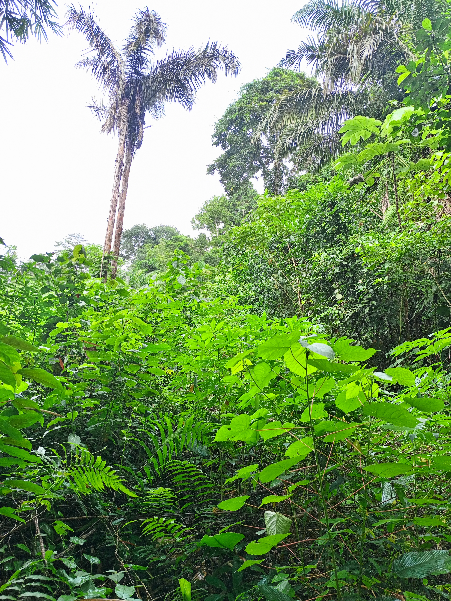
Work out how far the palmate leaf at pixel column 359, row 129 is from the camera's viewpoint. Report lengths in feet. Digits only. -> 13.8
